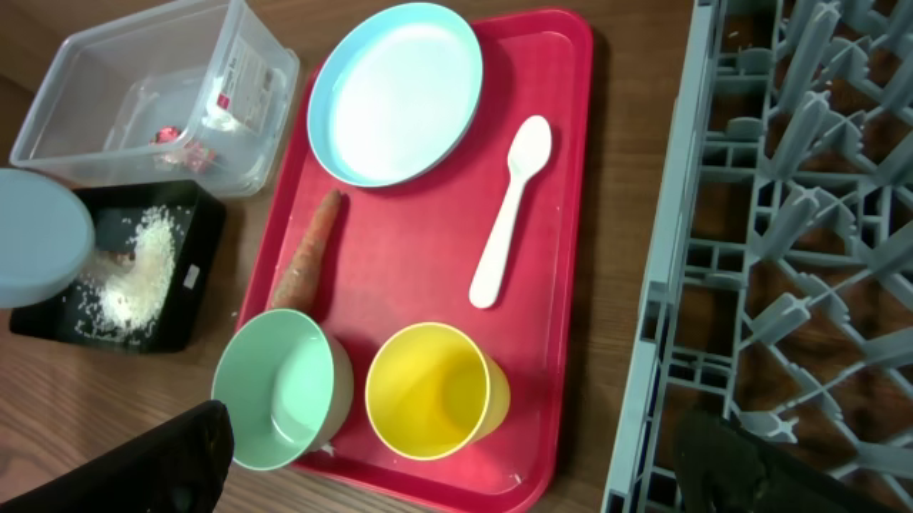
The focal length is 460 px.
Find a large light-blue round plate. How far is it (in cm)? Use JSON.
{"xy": [397, 86], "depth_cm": 46.0}
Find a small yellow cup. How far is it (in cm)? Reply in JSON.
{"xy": [435, 389], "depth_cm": 33.2}
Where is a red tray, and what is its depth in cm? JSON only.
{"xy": [404, 251], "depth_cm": 39.9}
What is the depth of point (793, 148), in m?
0.255
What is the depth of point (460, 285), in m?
0.368
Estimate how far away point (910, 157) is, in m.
0.241
